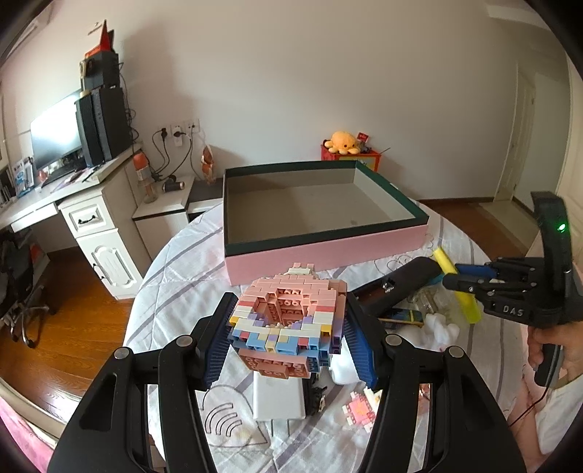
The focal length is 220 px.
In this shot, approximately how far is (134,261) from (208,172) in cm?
62.8

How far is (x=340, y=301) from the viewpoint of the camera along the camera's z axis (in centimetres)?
9.8

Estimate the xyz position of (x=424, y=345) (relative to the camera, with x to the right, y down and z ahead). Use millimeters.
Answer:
(122, 94, 154)

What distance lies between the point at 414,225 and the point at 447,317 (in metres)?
0.131

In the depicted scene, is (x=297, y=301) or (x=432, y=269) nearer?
(x=297, y=301)

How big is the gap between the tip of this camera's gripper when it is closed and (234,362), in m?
0.104

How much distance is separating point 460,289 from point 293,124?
1.268 metres

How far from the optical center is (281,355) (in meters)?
0.078

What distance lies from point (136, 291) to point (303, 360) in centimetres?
127.1

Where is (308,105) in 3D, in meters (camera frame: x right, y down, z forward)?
(0.135, -0.786, 1.149)

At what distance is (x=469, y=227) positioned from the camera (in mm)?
1611

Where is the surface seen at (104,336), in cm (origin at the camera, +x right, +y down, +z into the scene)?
(-96.8, 51.9, 82.3)

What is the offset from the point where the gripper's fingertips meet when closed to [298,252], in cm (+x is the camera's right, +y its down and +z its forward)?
(1.4, -2.0, 11.7)

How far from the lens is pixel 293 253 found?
24.6 cm

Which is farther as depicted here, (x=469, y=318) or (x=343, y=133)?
(x=343, y=133)

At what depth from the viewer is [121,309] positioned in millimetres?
973

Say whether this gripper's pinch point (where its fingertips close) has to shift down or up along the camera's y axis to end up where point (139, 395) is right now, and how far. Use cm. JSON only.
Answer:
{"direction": "down", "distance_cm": 2.1}

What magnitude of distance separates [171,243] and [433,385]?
1.169ft

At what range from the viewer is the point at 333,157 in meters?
1.180

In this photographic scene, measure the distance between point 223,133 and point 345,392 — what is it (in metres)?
1.298

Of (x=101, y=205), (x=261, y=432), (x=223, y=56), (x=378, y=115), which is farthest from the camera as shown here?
(x=378, y=115)

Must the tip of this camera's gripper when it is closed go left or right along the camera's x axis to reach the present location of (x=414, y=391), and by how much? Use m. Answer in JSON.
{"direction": "right", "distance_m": 0.039}

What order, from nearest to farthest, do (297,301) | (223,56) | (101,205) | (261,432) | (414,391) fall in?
1. (414,391)
2. (297,301)
3. (261,432)
4. (101,205)
5. (223,56)

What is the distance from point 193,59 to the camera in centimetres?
83.3

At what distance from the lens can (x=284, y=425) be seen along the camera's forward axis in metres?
0.135

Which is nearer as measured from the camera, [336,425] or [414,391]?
[414,391]

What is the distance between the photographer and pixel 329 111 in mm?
1193
